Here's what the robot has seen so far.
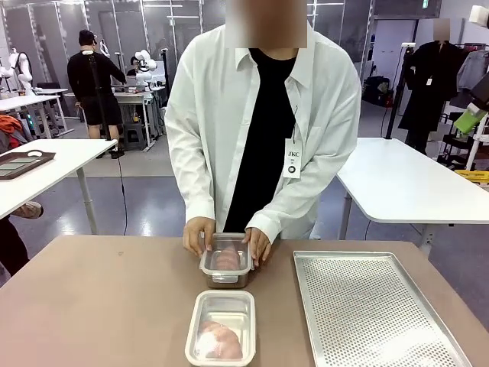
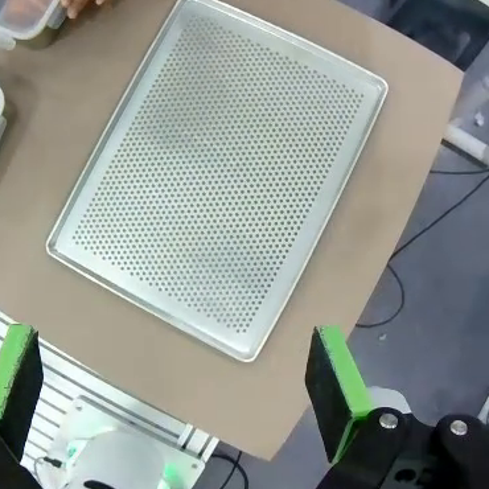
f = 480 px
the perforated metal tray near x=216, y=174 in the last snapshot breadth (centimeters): 31
